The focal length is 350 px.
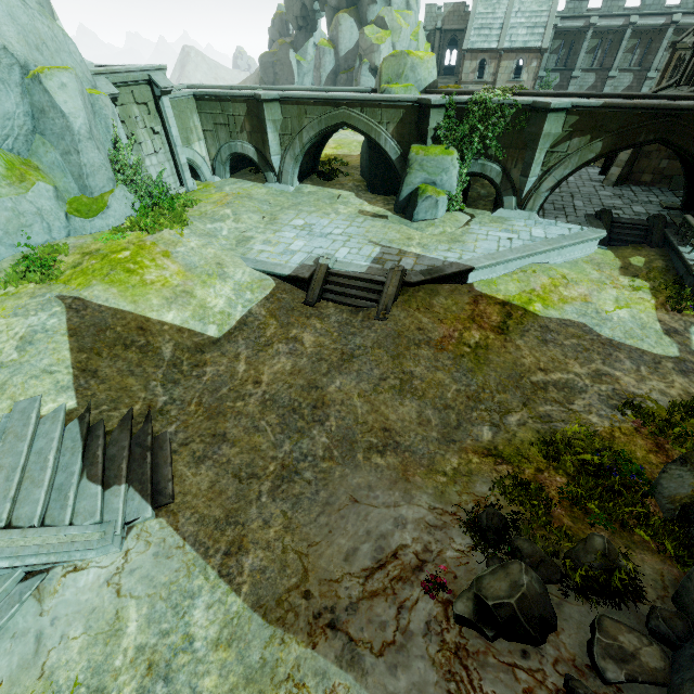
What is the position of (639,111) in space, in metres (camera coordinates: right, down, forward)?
(12.15, -9.80, 14.42)

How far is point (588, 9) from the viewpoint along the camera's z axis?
39500 mm

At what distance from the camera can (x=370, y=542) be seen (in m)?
7.11

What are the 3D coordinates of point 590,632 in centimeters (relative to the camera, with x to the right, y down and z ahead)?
(352, 413, 501)

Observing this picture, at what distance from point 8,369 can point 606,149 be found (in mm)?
23702

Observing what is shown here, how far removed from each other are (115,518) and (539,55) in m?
52.7

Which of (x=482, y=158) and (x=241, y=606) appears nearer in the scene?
(x=241, y=606)

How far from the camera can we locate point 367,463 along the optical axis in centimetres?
905

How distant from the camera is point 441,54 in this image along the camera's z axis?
43906 millimetres

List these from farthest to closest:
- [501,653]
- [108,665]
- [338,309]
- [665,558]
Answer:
[338,309] → [665,558] → [108,665] → [501,653]

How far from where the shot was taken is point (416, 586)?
611 centimetres

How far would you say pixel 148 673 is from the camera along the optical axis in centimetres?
554

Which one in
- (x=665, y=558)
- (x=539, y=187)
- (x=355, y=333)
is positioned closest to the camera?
(x=665, y=558)

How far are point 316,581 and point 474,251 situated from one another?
1385 centimetres

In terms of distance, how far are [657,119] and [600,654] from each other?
63.2 feet

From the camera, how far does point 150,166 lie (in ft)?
62.4

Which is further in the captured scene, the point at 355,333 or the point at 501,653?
the point at 355,333

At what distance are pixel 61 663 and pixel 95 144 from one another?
16.3 metres

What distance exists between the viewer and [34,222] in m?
13.3

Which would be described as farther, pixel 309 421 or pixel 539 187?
pixel 539 187

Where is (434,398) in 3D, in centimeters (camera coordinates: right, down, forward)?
(272, 160, 1080)

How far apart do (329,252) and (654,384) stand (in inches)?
497

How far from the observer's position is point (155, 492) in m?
8.05
